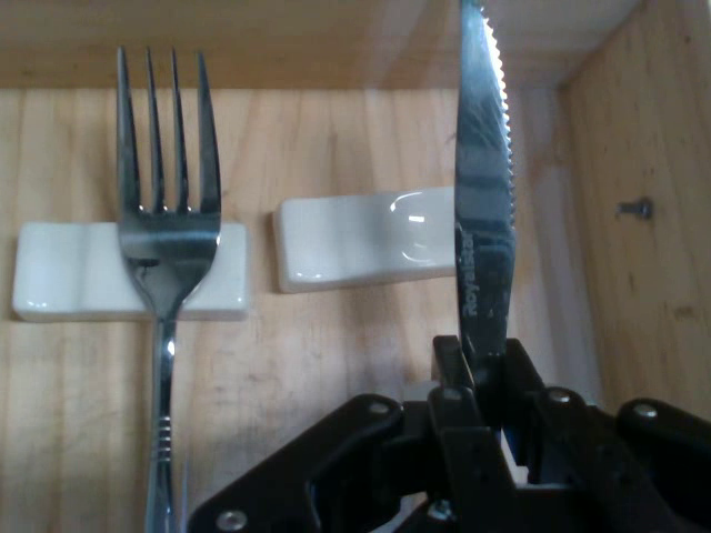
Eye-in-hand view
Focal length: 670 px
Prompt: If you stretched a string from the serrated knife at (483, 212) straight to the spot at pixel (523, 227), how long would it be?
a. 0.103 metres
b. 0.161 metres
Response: a

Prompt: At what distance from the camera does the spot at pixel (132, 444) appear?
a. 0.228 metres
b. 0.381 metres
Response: a

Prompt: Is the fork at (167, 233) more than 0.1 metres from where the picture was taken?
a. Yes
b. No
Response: a

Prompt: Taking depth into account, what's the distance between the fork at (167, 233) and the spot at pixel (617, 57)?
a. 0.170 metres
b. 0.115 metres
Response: a

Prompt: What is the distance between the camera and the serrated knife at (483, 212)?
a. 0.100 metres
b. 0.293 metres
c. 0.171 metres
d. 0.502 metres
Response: c

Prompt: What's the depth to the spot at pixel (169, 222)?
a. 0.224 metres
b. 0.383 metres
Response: a

